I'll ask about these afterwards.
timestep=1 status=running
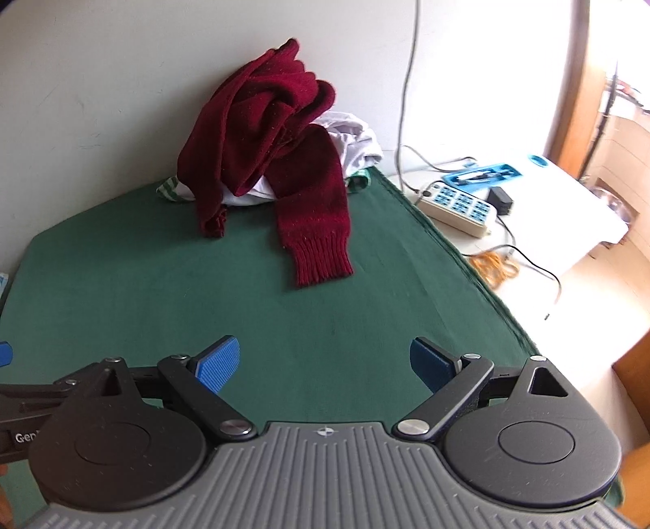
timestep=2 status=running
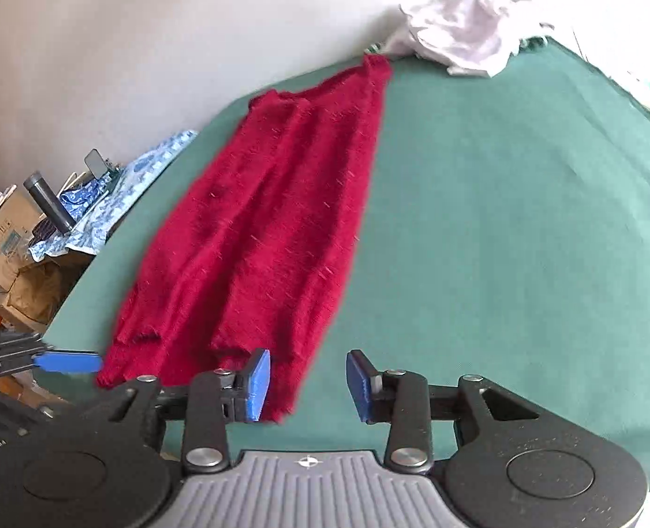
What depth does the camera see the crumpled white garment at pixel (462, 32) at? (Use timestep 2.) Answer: Maybe 44.2 cm.
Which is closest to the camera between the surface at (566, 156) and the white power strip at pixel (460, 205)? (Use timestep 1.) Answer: Should be the white power strip at pixel (460, 205).
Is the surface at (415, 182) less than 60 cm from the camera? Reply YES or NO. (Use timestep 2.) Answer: YES
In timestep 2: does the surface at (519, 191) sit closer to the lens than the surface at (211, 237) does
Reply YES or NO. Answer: YES
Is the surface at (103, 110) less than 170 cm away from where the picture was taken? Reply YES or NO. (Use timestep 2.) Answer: YES
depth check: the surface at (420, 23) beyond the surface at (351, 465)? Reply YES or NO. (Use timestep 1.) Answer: YES
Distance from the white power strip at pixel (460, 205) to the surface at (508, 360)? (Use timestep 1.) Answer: ~35.8 cm
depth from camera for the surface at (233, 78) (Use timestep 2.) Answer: Around 77.4 cm.
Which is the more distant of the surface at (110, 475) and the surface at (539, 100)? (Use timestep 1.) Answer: Probably the surface at (539, 100).
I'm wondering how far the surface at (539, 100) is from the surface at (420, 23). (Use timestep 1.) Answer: ~52.3 cm
